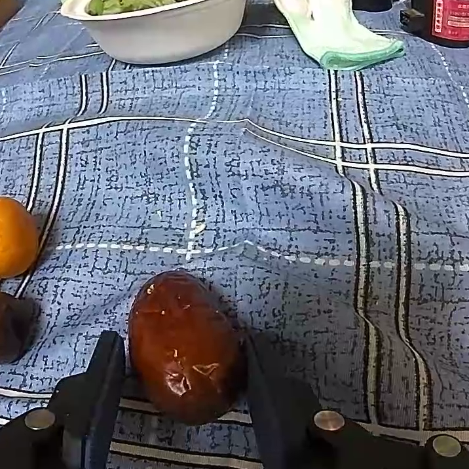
closer to camera: the red label or the blue checked tablecloth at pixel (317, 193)?
=> The blue checked tablecloth
how wide the large red date is?
=> 3.2cm
Which one is more in the foreground, the large red date or the white-and-green cloth?
=> The large red date
How far is the red label at pixel (445, 3) away from the blue checked tablecloth?
=> 22.3cm
The large red date at pixel (186, 344) from the white-and-green cloth at pixel (323, 16), distance?
=> 24.4cm
